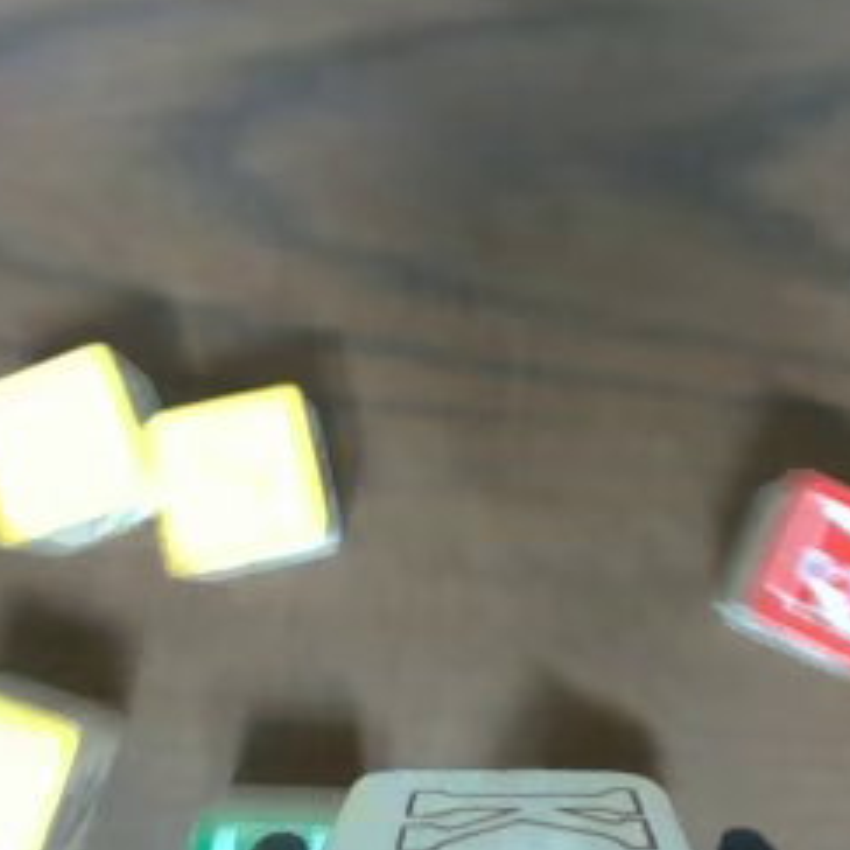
Q: After a vertical flip (top swapped with bottom), which half of the image would the yellow-bordered cube near (8, 746) be in, left or right?
A: left
Q: If the photo is rotated 180 degrees, on which side of the yellow block near (243, 480) does the yellow-bordered cube near (8, 746) appear, left or right?
A: right
